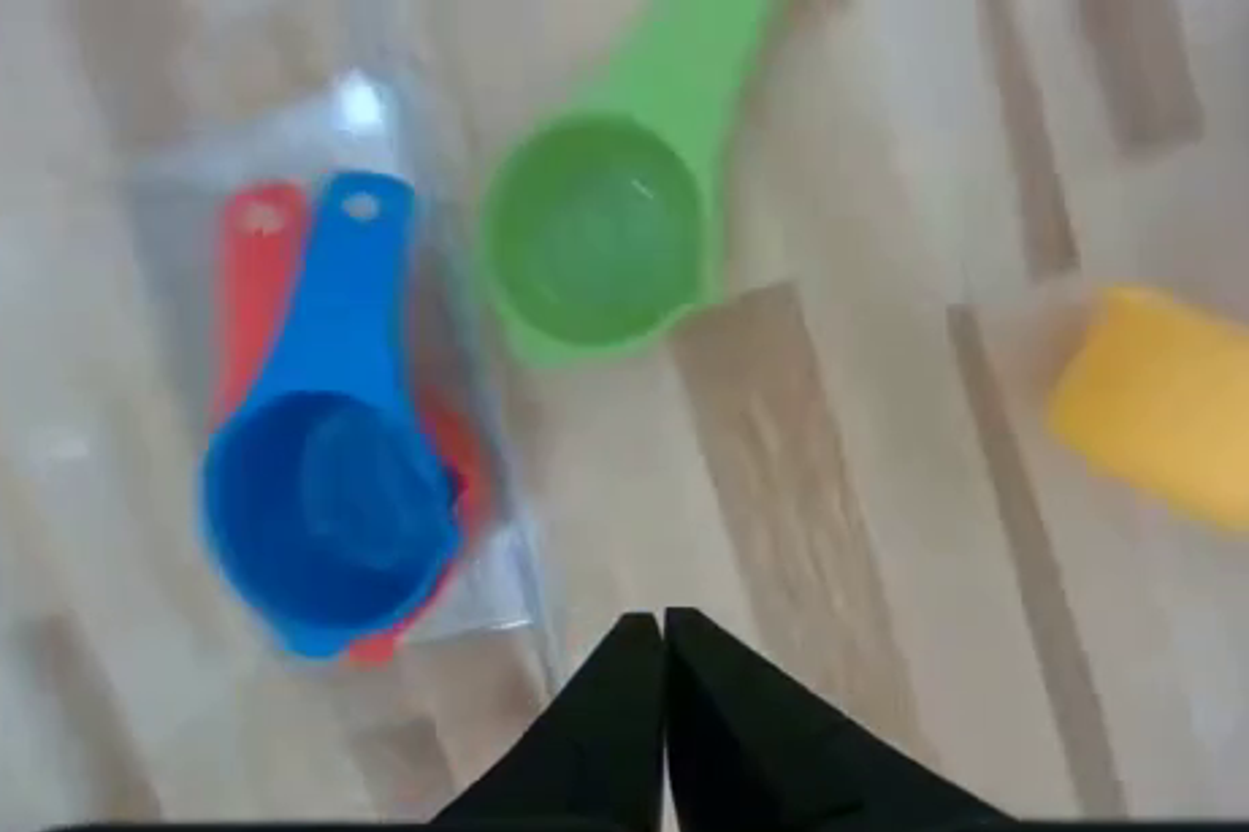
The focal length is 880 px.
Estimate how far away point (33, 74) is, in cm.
32.2
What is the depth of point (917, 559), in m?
0.31
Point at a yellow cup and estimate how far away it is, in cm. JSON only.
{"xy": [1212, 416], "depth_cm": 22.9}
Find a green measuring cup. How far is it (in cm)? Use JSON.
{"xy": [600, 258], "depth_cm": 28.9}
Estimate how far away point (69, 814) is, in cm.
37.9
